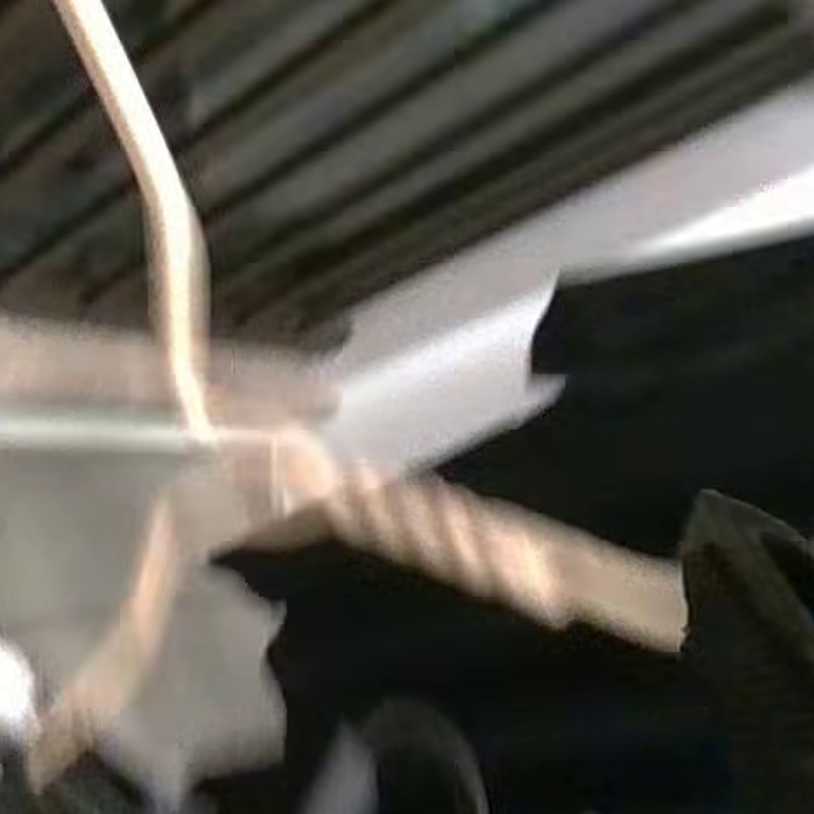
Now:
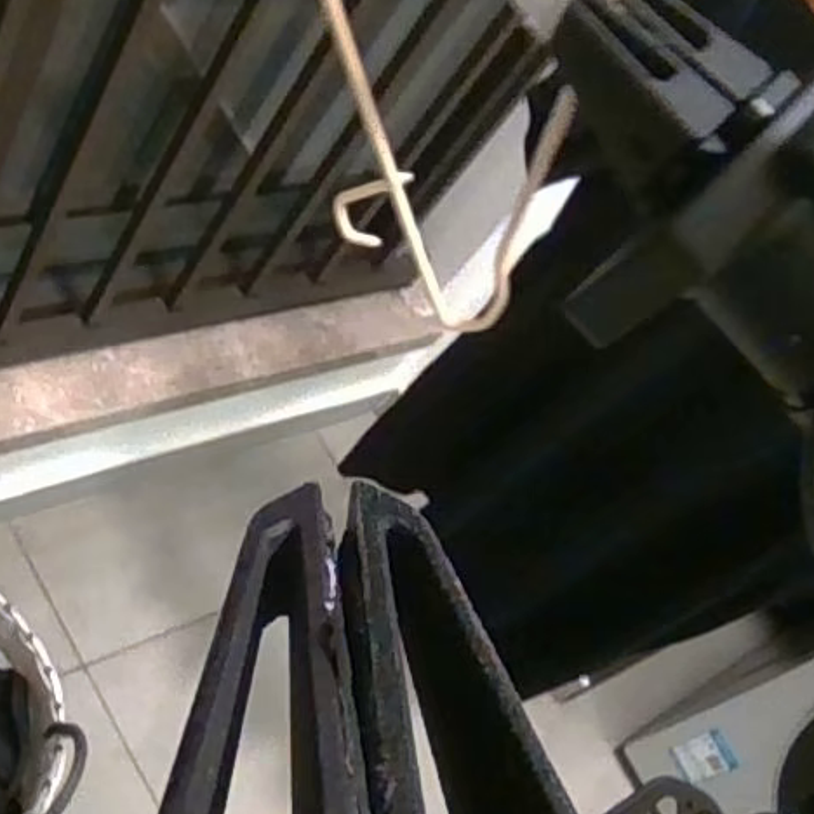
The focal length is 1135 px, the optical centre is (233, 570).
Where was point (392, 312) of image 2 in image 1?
[296, 374]
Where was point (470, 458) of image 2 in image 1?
[368, 606]
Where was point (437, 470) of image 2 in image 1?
[326, 602]
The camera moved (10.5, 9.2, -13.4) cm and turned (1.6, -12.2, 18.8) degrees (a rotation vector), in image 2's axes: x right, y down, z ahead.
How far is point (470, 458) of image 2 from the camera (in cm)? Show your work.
Same point in image 1: (368, 606)
Lens distortion: small
With the camera's turn undone = (368, 606) rotated by (-1.6, 12.2, -18.8) degrees = (629, 551)
Parallax in x = 629 - 470 = 159 px
Pixels from centre = 629 - 233 = 396 px
Depth = (focal length * move right - pixels from centre * move ahead) / parallax = (1135 * 10.5 - 396 * (-13.4)) / 159 = (11917.5 - (-5306.4)) / 159 = 17223.9 / 159 = 108.3 cm
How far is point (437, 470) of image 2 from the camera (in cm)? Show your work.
Same point in image 1: (326, 602)
Lens distortion: small
With the camera's turn undone = (326, 602) rotated by (-1.6, 12.2, -18.8) degrees = (584, 562)
Parallax in x = 584 - 437 = 147 px
Pixels from centre = 584 - 233 = 351 px
Depth = (focal length * move right - pixels from centre * move ahead) / parallax = (1135 * 10.5 - 351 * (-13.4)) / 147 = (11917.5 - (-4703.4)) / 147 = 16620.9 / 147 = 113.1 cm
